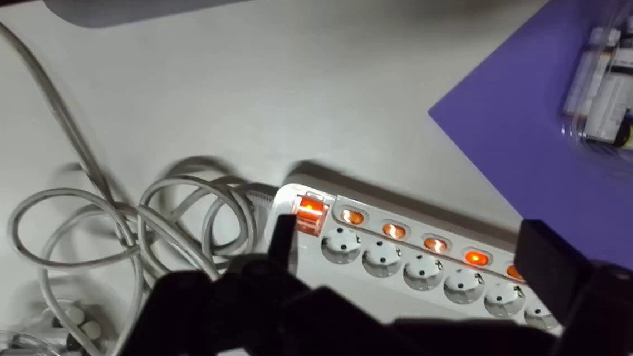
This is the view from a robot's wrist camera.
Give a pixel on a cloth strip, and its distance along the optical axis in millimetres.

No cloth strip in this image.

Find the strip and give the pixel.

(422,271)

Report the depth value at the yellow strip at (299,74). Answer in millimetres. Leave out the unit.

Yellow strip not found.

